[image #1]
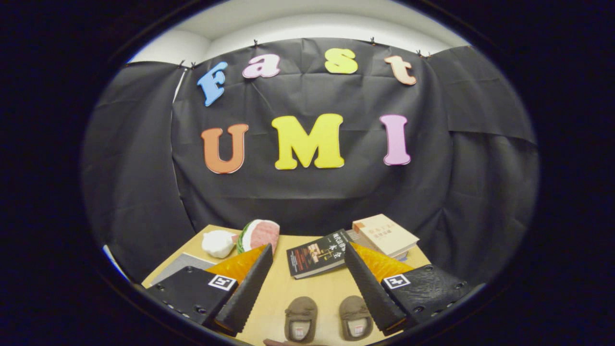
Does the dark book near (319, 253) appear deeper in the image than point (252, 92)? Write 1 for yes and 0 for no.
0
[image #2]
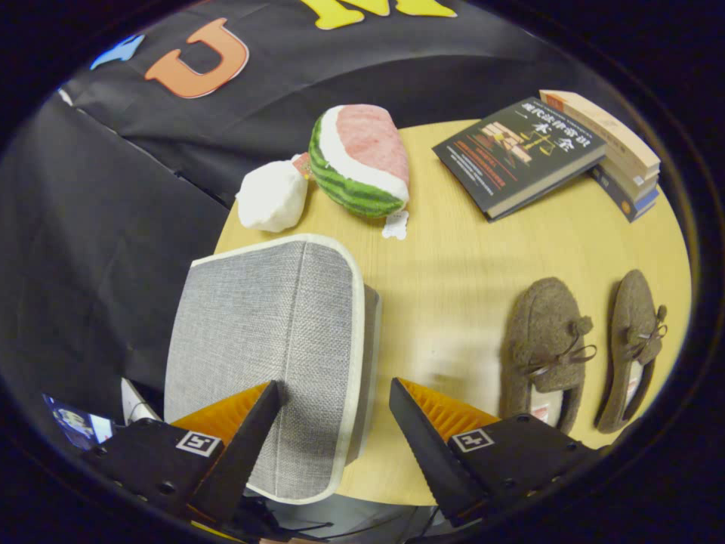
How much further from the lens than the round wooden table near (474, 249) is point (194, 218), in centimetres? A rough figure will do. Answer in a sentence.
Taking the round wooden table near (474, 249) as the reference, point (194, 218) is farther away by 46 centimeters.
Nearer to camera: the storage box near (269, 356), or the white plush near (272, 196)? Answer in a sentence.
Measured from the camera, the closer of the storage box near (269, 356) and the white plush near (272, 196) is the storage box.
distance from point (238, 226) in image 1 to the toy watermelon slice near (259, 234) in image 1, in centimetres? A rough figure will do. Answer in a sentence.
The segment joining point (238, 226) in image 1 and the toy watermelon slice near (259, 234) in image 1 has a length of 40 centimeters.
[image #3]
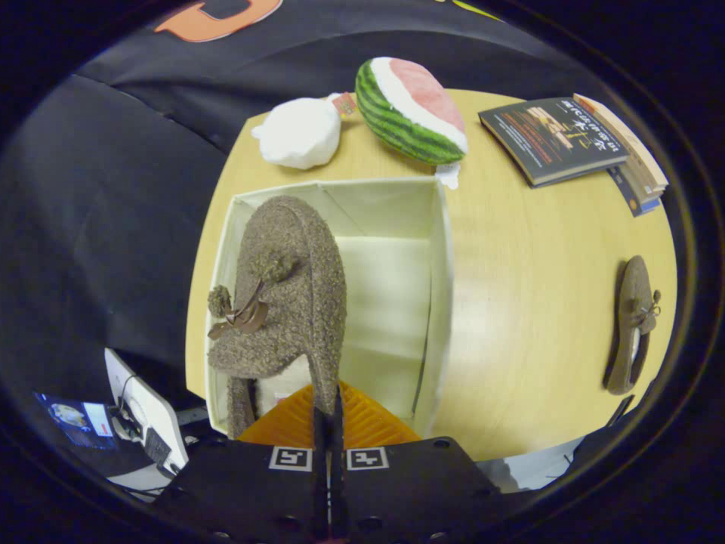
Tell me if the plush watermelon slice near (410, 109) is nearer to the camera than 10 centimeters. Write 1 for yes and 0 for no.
0
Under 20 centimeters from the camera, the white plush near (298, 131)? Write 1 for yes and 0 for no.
0
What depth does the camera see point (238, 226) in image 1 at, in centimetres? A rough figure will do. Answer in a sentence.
Looking through the camera, point (238, 226) in image 1 is about 85 centimeters away.
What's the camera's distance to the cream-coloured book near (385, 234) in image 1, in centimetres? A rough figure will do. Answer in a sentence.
The cream-coloured book near (385, 234) in image 1 sits 51 centimeters from the camera.
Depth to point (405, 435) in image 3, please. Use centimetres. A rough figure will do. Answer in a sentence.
Looking through the camera, point (405, 435) in image 3 is about 8 centimeters away.
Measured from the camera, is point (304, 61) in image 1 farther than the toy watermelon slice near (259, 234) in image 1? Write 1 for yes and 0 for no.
1
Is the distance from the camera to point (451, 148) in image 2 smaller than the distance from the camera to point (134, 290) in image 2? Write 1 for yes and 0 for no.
1
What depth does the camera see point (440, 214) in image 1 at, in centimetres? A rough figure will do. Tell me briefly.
Point (440, 214) in image 1 is at a depth of 72 centimeters.
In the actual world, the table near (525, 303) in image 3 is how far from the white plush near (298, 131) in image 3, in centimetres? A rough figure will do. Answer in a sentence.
The direct distance between the table near (525, 303) in image 3 and the white plush near (298, 131) in image 3 works out to 42 centimeters.
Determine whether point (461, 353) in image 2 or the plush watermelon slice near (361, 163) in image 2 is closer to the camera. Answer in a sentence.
Between the plush watermelon slice near (361, 163) in image 2 and point (461, 353) in image 2, the nearer to the camera turns out to be point (461, 353) in image 2.
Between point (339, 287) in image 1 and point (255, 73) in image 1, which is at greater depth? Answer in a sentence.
Of point (339, 287) in image 1 and point (255, 73) in image 1, the one farther from the camera is point (255, 73) in image 1.
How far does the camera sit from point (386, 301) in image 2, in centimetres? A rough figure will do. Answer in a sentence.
The estimated depth of point (386, 301) in image 2 from the camera is 32 centimeters.
